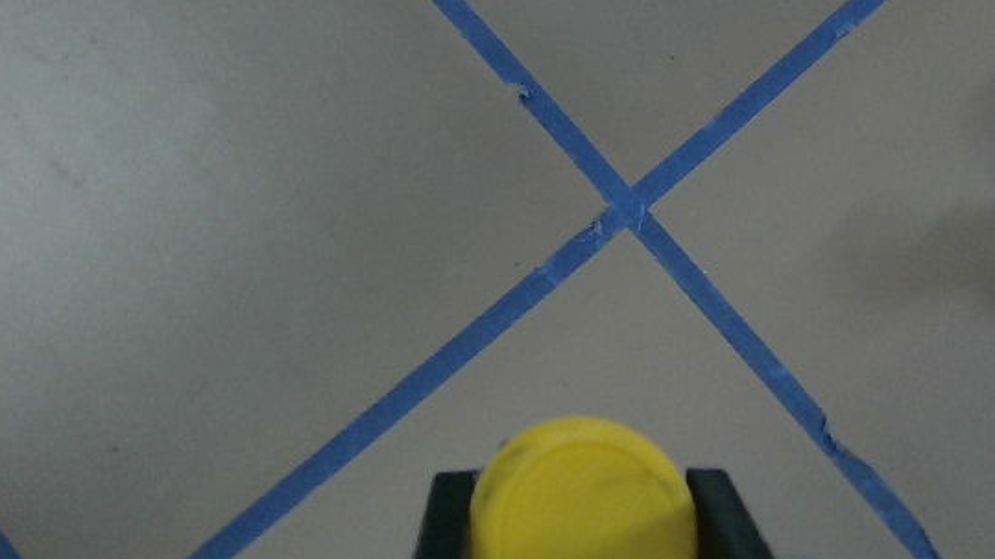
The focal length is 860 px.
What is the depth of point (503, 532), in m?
0.136
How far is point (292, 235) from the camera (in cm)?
30.8
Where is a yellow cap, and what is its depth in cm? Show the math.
Position in the image: (582, 519)
Opposite edges: (471, 537), (695, 537)
Apparent size = 695 - 471 = 224 px
Real size ~ 3.6 cm
Distance = focal length * real size / apparent size = 860 * 3.6 / 224 = 13.8 cm
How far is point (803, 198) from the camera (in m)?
0.324
